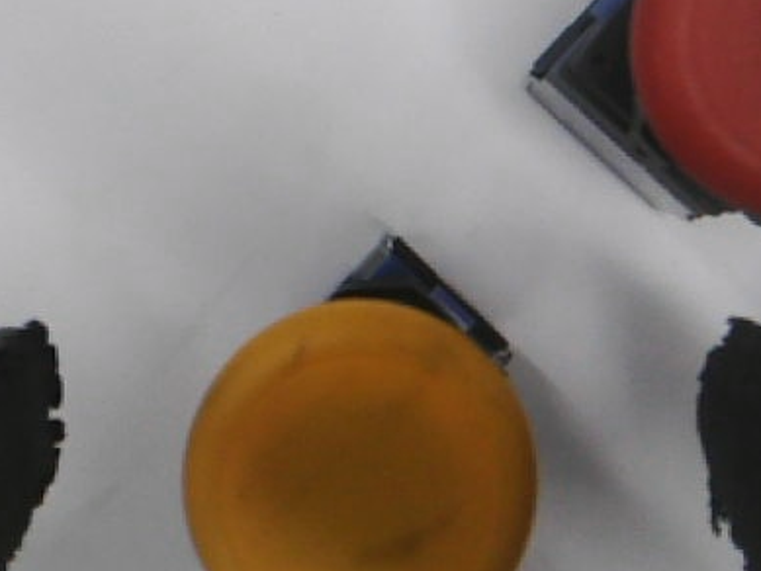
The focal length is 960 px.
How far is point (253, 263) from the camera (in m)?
0.177
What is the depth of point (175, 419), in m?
0.177
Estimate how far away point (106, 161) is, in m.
0.177
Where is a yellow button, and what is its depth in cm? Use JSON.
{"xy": [358, 466], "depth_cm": 10.1}
